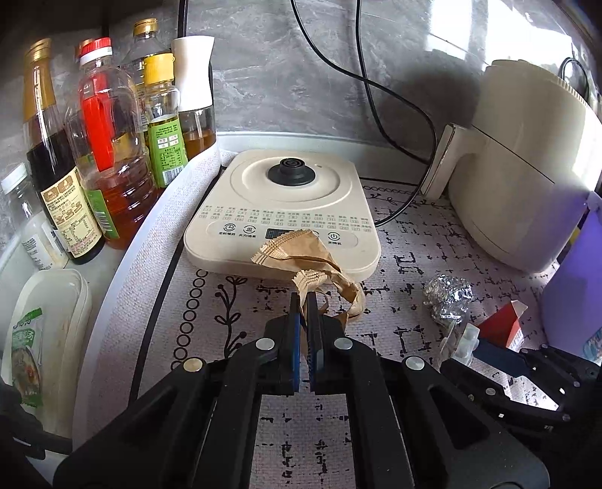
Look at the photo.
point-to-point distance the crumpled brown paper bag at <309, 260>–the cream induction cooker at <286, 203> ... 0.10 m.
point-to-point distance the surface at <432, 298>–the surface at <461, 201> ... 0.19 m.
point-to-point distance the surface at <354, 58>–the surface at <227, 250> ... 0.31 m.
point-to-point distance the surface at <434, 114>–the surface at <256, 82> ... 0.29 m.
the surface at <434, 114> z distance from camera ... 0.29 m.
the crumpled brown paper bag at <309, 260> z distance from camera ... 0.14 m.
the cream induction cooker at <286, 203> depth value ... 0.23 m.
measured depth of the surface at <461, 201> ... 0.27 m.
